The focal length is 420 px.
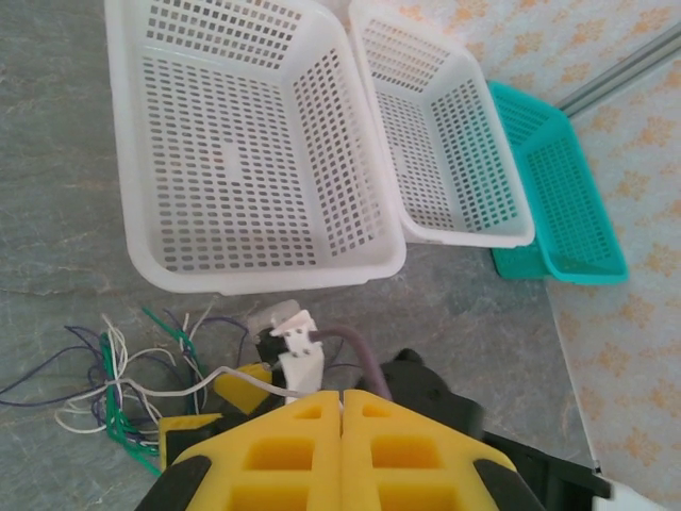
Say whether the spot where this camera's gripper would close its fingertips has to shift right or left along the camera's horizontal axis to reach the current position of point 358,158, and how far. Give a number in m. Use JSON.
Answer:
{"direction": "right", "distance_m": 0.025}

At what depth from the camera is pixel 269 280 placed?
33.7 centimetres

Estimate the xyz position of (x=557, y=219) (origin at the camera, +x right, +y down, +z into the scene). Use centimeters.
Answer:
(43.1, -7.1, 80.9)

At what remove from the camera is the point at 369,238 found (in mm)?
457

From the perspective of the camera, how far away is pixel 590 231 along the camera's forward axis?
2.508 ft

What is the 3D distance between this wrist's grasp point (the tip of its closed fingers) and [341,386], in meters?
0.38

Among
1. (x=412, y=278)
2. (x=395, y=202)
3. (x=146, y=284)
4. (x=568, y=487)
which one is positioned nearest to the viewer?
(x=568, y=487)

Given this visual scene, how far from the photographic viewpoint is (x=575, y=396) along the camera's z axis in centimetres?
69.1

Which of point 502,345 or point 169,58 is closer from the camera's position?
point 169,58

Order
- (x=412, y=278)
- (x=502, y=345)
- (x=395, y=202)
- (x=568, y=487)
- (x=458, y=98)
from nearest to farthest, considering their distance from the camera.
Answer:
(x=568, y=487) < (x=395, y=202) < (x=412, y=278) < (x=502, y=345) < (x=458, y=98)

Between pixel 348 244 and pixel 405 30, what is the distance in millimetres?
359

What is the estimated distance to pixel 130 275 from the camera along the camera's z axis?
38.1 cm

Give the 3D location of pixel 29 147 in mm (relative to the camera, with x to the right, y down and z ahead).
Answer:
(-274, -98, 371)

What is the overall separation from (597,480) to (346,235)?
315 mm

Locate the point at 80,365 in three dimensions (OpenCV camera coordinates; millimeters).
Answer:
(-207, 89, 337)

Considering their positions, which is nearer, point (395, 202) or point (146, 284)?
point (146, 284)

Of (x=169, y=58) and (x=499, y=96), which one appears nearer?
(x=169, y=58)

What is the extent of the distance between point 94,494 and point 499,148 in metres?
0.64

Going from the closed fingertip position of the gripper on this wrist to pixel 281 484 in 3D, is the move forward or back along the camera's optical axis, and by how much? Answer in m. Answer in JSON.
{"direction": "back", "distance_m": 0.035}

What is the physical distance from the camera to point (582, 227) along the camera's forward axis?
0.77 metres

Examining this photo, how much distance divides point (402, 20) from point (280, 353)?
536 millimetres

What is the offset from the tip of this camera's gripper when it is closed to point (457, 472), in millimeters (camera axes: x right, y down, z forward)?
(16, -3, -33)

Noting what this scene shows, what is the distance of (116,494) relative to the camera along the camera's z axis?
1.052 ft

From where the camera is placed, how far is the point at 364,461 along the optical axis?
0.06m

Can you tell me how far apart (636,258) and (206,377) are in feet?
2.40

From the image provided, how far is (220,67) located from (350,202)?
0.24m

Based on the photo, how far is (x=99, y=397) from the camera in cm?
33.6
